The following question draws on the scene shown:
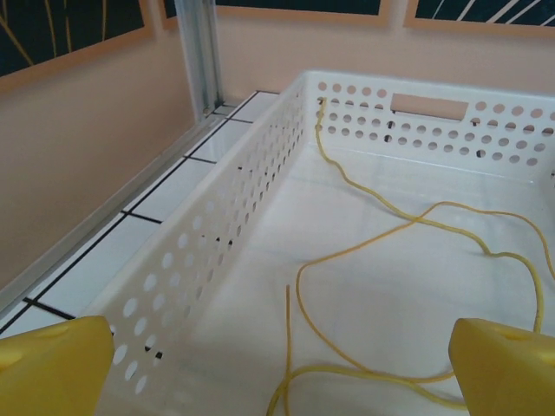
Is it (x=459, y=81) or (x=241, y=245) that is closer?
(x=241, y=245)

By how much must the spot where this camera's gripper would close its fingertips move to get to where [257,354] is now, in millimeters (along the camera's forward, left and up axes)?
(109, 12, -51)

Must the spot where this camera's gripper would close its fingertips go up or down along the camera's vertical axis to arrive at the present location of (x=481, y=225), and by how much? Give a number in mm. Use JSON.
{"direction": "up", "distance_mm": 21}

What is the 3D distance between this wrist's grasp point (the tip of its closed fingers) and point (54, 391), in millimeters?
53

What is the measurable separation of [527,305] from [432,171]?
15.7 cm

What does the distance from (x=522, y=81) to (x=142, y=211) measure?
17.34 inches

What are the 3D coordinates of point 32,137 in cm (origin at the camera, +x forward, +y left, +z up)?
(28.9, 20.7, 6.2)

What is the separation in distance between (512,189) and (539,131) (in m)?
0.055

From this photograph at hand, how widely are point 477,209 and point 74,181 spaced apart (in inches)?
14.85

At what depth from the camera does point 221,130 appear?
42.3 centimetres

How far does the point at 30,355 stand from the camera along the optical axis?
0.070 meters

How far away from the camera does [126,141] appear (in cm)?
39.0

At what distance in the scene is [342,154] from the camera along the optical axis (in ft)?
1.206

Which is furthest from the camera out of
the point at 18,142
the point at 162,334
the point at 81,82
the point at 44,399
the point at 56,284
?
the point at 81,82

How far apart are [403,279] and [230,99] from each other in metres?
0.405

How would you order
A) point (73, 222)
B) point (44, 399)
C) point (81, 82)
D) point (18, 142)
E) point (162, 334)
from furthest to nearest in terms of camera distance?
1. point (73, 222)
2. point (81, 82)
3. point (18, 142)
4. point (162, 334)
5. point (44, 399)

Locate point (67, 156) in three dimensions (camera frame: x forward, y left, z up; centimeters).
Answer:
(32.2, 19.7, 5.1)

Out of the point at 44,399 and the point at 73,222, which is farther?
the point at 73,222

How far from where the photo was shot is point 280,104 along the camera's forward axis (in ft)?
0.944

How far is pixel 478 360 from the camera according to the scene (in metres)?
0.083

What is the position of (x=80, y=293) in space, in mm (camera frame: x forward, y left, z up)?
(239, 138, -59)

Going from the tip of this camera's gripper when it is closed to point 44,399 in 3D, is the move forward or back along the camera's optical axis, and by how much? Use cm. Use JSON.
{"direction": "back", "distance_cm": 2.5}

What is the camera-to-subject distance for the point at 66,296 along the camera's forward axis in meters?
0.237

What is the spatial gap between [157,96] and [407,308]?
1.238ft

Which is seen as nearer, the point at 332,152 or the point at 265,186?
the point at 265,186

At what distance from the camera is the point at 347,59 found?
1.461ft

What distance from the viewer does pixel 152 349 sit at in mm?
176
